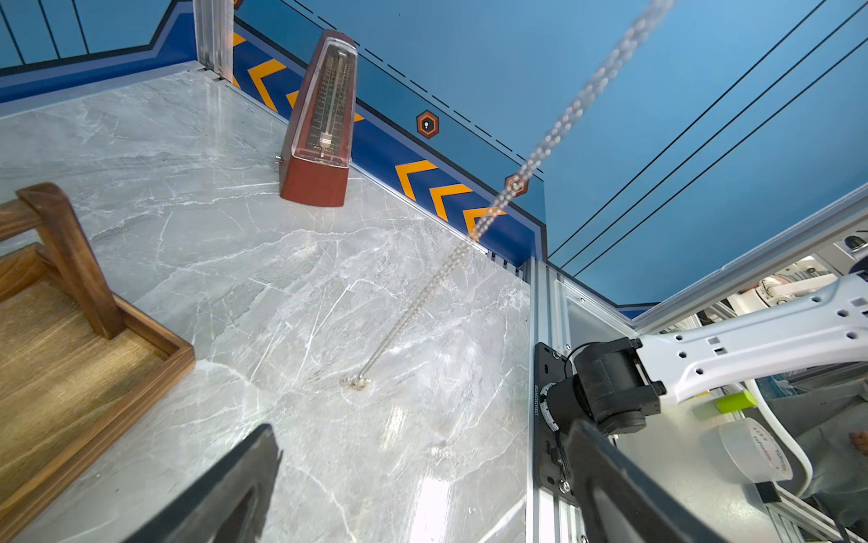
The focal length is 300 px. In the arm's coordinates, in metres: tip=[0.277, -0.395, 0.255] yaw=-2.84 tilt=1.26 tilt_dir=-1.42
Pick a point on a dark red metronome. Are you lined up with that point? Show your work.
Dark red metronome: at (320, 141)
Where the gripper would land if lowered vertically: (300, 521)
Error right in the picture ≈ -0.089 m (measured parallel to the ground, though from here the point appears right of the landing spot)
Error up in the picture ≈ 0.363 m
Picture right, in the arm's axes = (cos(yaw), sin(yaw)) = (cos(-2.84), sin(-2.84)) = (-0.955, -0.297)
Picture up, in the arm's axes = (-sin(yaw), cos(yaw)) = (0.297, -0.955)
Move = error right × picture right + error up × picture up = -0.089 × (-0.955, -0.297) + 0.363 × (0.297, -0.955) = (0.193, -0.320) m
Goal = tip + move = (0.277, -0.395) + (0.193, -0.320) = (0.470, -0.715) m
Distance to move = √(0.193² + (-0.320)²) = 0.374 m
Lined up (within 0.02 m)? 0.374 ≥ 0.02, so no
